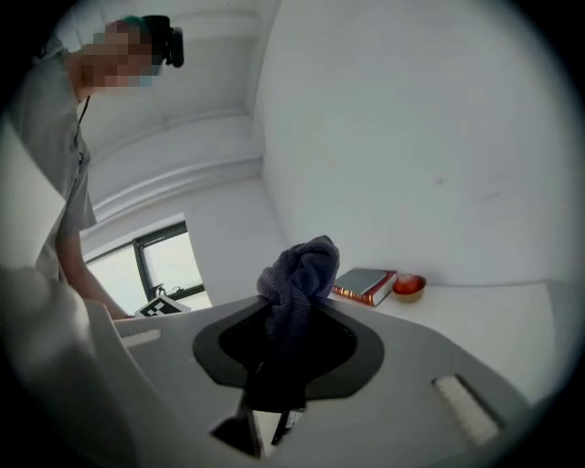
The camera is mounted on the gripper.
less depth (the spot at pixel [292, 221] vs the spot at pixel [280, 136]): spot at pixel [280, 136]
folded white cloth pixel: Not in this picture
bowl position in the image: [409, 288]
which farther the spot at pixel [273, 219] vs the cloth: spot at pixel [273, 219]
